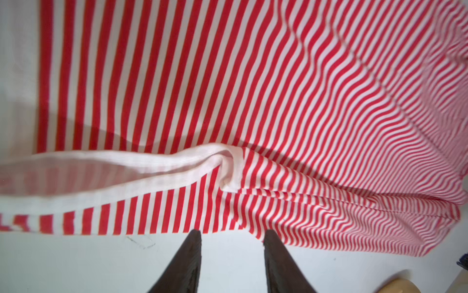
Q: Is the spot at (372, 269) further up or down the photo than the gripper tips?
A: The spot at (372, 269) is further down in the photo.
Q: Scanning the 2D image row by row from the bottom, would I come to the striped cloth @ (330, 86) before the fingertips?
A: No.
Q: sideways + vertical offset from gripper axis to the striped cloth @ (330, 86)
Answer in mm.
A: The gripper should go 97 mm right and 65 mm up.
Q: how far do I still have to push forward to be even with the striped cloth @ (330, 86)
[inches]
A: About 4.1 in along the axis.
